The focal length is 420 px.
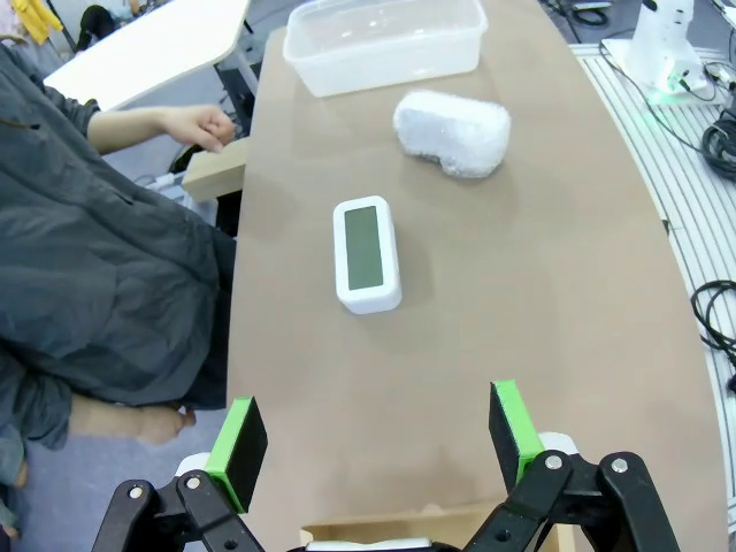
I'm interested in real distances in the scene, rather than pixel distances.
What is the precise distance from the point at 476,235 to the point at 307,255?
0.731 feet

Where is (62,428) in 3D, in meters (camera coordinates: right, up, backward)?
(-0.428, -0.202, -0.441)

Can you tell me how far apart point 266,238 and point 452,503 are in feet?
1.380

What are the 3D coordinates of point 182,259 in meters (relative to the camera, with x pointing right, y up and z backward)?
(-0.286, 0.036, -0.588)

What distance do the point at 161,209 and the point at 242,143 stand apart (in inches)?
47.59

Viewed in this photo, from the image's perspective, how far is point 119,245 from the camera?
0.487m

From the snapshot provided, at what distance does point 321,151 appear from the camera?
0.624 m

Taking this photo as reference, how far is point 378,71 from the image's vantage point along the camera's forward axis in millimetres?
618

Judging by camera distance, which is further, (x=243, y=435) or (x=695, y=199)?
(x=695, y=199)

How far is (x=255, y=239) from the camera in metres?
0.581

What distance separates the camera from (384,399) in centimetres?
45.6

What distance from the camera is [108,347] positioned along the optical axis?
488mm

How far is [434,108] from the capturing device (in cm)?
50.5

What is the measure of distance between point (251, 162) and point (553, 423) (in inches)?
22.86

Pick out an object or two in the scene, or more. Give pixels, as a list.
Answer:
- clear plastic tub [383, 68]

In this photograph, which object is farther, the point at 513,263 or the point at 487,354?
the point at 513,263

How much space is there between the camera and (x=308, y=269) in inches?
21.41

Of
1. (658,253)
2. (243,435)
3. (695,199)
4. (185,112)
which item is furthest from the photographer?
(695,199)
